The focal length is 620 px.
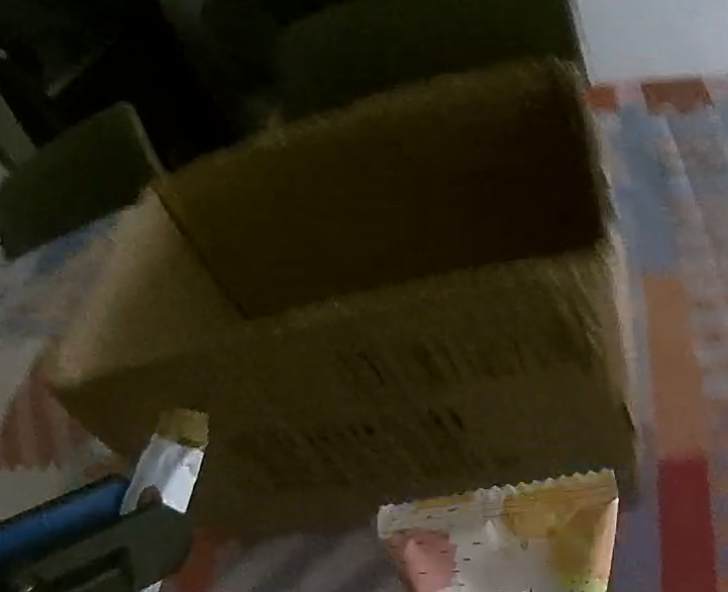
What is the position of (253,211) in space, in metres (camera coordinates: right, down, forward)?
(-0.063, -0.049, 0.350)

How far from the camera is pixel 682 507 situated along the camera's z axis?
0.244 meters

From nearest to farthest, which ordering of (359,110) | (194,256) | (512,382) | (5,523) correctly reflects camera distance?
(5,523) → (512,382) → (359,110) → (194,256)

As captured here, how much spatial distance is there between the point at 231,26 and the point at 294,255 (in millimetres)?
1376

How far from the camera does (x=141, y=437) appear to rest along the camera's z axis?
262mm

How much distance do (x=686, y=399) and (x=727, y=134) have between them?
27.6cm

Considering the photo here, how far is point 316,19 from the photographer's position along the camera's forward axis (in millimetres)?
717

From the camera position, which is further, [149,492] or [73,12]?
[73,12]

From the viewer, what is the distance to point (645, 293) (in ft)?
1.133

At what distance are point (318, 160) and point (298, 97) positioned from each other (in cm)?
47.4

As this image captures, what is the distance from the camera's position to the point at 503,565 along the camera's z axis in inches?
4.20

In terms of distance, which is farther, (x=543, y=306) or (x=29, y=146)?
(x=29, y=146)

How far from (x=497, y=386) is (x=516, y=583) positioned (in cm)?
10.6

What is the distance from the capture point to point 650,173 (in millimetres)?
430

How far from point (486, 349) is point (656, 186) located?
11.73 inches

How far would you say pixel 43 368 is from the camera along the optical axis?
0.610m

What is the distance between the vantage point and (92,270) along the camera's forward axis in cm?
71.9

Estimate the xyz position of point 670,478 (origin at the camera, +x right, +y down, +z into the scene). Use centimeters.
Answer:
(14.3, 8.3, 25.7)

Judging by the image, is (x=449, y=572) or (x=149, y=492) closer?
(x=449, y=572)

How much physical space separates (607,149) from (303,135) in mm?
275

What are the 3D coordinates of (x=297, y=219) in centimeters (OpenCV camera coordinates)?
(-3.8, -4.4, 35.1)

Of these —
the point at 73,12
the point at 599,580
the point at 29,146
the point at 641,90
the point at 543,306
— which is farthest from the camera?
the point at 29,146

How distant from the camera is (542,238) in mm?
333
